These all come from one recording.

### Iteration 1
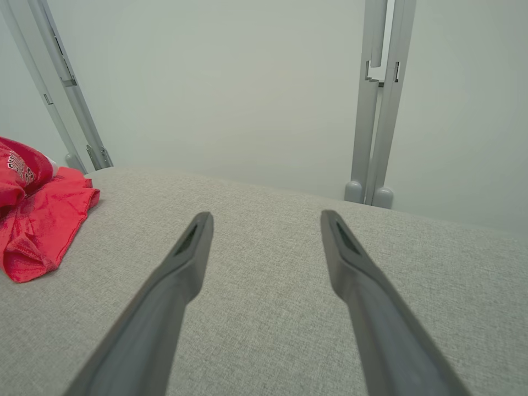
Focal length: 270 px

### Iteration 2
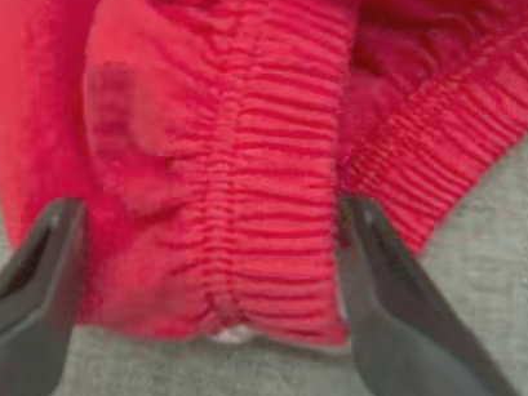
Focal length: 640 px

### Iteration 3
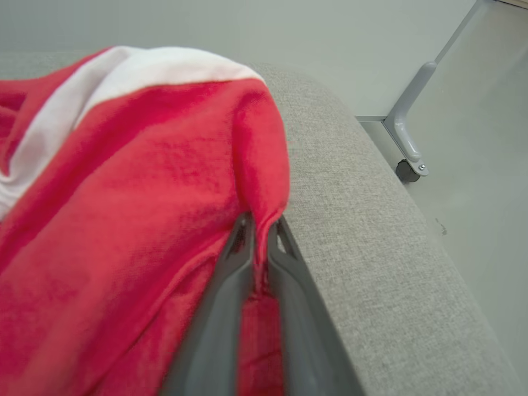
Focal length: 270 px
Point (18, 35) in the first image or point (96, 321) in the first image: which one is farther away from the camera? Point (18, 35) in the first image
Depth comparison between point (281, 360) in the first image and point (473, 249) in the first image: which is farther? Point (473, 249) in the first image
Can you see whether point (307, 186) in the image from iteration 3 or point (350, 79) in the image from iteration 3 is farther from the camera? Point (350, 79) in the image from iteration 3
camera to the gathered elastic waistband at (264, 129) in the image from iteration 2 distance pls Approximately 0.097 metres
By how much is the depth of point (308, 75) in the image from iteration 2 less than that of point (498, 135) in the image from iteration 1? 0.363 metres
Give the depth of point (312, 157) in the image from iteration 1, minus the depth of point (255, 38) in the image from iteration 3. 0.188 metres
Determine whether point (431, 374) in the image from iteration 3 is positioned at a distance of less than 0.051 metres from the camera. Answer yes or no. No
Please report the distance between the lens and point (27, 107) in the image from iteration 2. Approximately 0.108 metres
